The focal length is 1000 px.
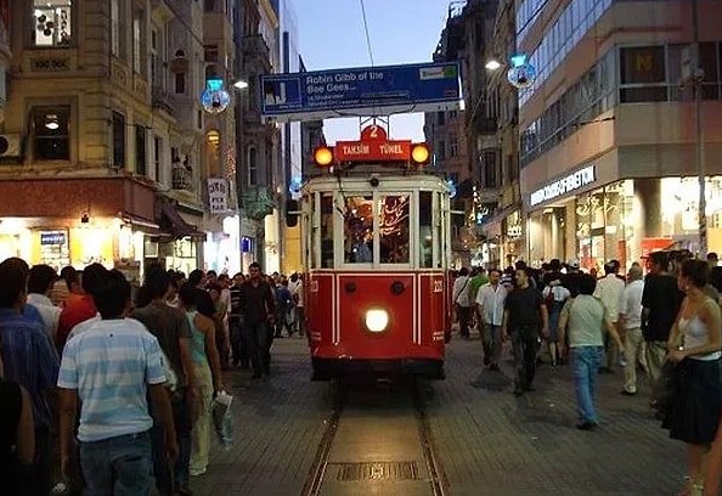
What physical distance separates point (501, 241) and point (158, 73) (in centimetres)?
2307

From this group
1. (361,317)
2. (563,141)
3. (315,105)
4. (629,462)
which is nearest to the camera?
(629,462)

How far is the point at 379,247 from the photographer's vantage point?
13.1 m

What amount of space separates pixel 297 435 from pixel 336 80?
14.9 metres

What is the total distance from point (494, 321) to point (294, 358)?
539cm

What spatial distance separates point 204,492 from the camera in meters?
8.23

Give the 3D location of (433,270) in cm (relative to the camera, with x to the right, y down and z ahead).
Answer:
(95, 29, 1312)

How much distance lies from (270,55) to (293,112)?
105ft

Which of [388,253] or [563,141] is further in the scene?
[563,141]

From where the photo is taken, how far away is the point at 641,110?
2532cm

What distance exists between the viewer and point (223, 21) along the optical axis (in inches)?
1572

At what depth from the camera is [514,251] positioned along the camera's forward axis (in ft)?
152

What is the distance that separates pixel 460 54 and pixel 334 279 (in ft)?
188

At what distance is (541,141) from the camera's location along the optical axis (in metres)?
36.7

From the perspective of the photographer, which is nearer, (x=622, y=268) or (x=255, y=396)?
(x=255, y=396)

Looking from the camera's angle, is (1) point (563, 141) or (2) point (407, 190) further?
(1) point (563, 141)

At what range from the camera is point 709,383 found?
7.44 m

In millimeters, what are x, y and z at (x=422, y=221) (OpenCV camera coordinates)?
(810, -345, 13225)

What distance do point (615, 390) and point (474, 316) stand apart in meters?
12.5

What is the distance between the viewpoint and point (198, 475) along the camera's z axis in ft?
29.2

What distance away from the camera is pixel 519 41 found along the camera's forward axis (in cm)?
4136

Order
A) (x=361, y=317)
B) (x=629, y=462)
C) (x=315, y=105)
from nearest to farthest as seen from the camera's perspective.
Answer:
(x=629, y=462)
(x=361, y=317)
(x=315, y=105)

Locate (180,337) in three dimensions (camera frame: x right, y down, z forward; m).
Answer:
(-1.33, 0.66, 7.40)
